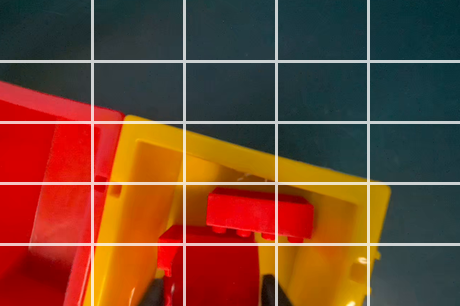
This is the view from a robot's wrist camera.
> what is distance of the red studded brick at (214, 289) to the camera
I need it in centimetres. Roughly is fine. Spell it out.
nine centimetres
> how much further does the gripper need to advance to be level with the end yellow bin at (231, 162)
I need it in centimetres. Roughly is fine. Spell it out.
three centimetres
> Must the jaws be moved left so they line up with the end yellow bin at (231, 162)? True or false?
false
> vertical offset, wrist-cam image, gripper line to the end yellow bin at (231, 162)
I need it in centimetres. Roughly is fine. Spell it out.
up four centimetres
